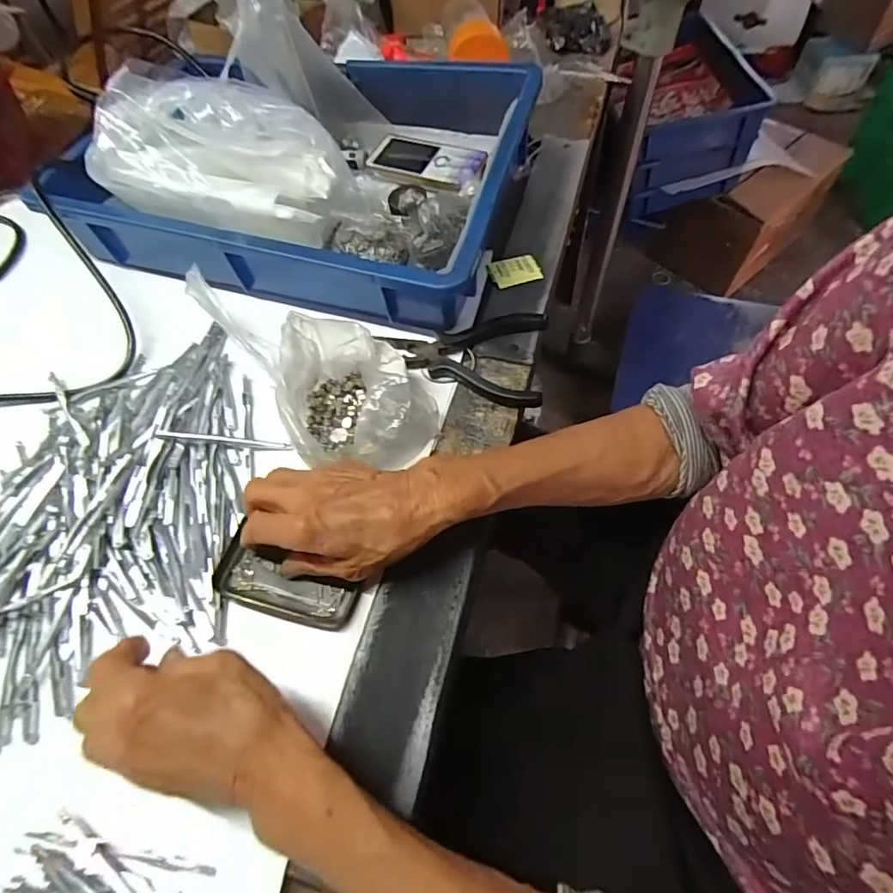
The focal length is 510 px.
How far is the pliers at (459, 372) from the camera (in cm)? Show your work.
Edge pixels: (382, 339), (542, 405)
Physical size across the view ≈ 14.1 cm
Apparent size = √((542 − 382)² + (405 − 339)²) = 173 px
Depth = focal length × physical size ÷ apparent size = 510 × 14.1 ÷ 173 = 41.6 cm
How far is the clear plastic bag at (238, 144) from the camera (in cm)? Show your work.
Edge pixels: (91, 139), (361, 196)
Physical size across the view ≈ 23.4 cm
Apparent size = √((361 − 91)² + (196 − 139)²) = 276 px
Depth = focal length × physical size ÷ apparent size = 510 × 23.4 ÷ 276 = 43.2 cm
